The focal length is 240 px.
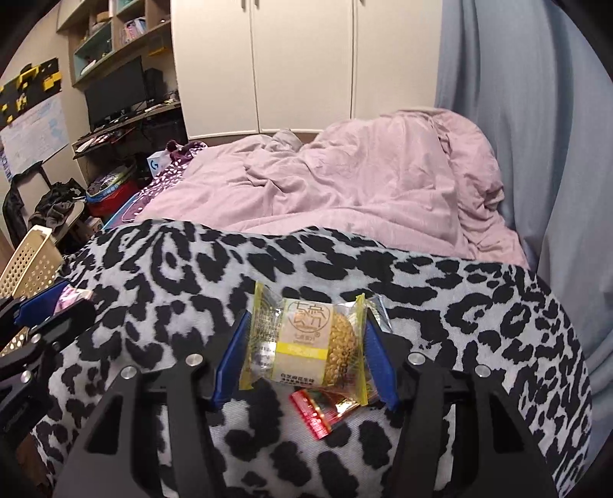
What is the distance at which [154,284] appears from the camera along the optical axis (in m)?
0.188

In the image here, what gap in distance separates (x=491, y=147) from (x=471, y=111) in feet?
0.982

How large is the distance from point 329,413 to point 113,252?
0.289 metres

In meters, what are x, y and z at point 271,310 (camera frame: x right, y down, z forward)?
(-0.016, 0.027, 0.109)

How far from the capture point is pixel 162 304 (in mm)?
175

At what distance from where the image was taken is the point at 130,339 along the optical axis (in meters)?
0.147

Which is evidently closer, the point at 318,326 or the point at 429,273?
the point at 318,326

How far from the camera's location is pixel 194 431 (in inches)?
1.71

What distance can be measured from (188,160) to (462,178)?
48.18 inches

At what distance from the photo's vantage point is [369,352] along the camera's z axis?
3.71 inches

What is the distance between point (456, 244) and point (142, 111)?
1.867 m

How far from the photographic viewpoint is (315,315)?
0.337 feet

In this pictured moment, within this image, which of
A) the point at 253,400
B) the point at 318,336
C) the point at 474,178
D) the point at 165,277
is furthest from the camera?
the point at 474,178

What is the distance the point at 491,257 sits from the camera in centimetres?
49.3

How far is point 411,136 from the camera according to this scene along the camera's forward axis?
1.861 feet

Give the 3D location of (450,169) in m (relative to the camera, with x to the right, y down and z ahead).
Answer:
(0.406, -0.234, 0.543)

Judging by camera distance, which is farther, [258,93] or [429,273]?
[258,93]

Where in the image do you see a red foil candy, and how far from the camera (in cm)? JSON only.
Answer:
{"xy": [326, 412], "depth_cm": 11.9}

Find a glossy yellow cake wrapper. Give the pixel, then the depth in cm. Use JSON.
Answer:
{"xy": [307, 341], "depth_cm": 9.5}
